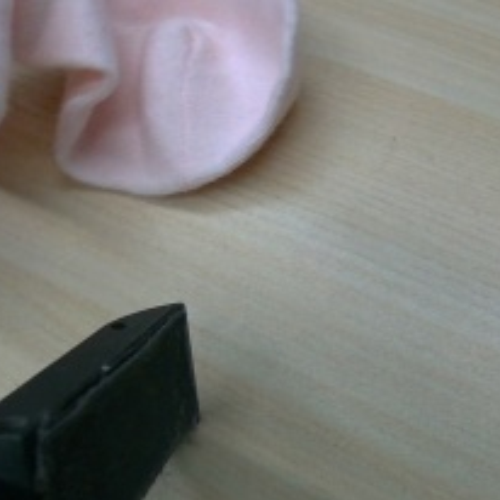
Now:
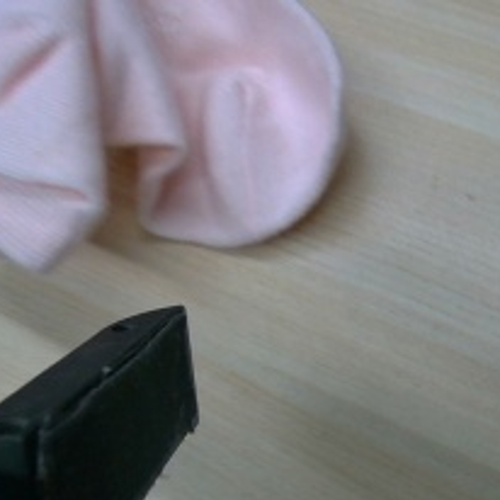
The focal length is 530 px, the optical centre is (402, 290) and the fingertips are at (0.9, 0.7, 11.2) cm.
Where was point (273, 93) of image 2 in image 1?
[224, 46]
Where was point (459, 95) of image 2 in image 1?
[421, 63]
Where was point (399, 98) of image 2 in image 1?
[357, 62]
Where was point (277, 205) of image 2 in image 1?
[217, 149]
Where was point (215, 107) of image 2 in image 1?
[156, 47]
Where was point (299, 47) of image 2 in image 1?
[258, 2]
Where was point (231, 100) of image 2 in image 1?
[176, 42]
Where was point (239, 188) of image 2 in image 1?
[175, 129]
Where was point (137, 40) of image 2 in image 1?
out of view
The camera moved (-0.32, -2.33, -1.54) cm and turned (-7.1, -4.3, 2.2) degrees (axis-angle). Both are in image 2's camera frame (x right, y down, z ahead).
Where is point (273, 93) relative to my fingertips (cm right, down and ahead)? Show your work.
Match in image 1: (224, 46)
Lens distortion: small
With the camera's turn undone = (224, 46) rotated by (7.1, 4.3, -2.2) degrees = (246, -25)
Disparity in y = -25 - 93 = -118 px
Pixels from centre = -25 - 290 = -315 px
Depth = (focal length * move down - pixels from centre * move ahead) / disparity = (530 * (-2.33) - (-315) * (-1.54)) / (-118) = (-1234.9 - 485.1) / (-118) = -1720 / (-118) = 14.6 cm
Right of the camera = (x - centre x) * depth / focal length = (273 - 402) * 14.6 / 530 = -3.6 cm
Down from the camera = (y - centre y) * depth / focal length = (93 - 290) * 14.6 / 530 = -5.4 cm
From the fingertips = (right, down, depth) - fingertips = (-3.6, -5.4, 14.6) - (0.9, 0.7, 11.2) = (-4.5, -6.1, 3.4) cm
Would the fingertips close on that exact spot? no
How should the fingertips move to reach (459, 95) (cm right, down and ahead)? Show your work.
Match in image 1: (421, 63)
Lens distortion: small
With the camera's turn undone = (421, 63) rotated by (7.1, 4.3, -2.2) degrees = (453, -22)
Disparity in y = -22 - 95 = -117 px
Pixels from centre = -22 - 290 = -312 px
Depth = (focal length * move down - pixels from centre * move ahead) / disparity = (530 * (-2.33) - (-312) * (-1.54)) / (-117) = (-1234.9 - 480.48) / (-117) = -1715.38 / (-117) = 14.7 cm
Right of the camera = (x - centre x) * depth / focal length = (459 - 402) * 14.7 / 530 = 1.6 cm
Down from the camera = (y - centre y) * depth / focal length = (95 - 290) * 14.7 / 530 = -5.4 cm
From the fingertips = (right, down, depth) - fingertips = (1.6, -5.4, 14.7) - (0.9, 0.7, 11.2) = (0.7, -6.1, 3.5) cm
Would the fingertips close on that exact spot? no
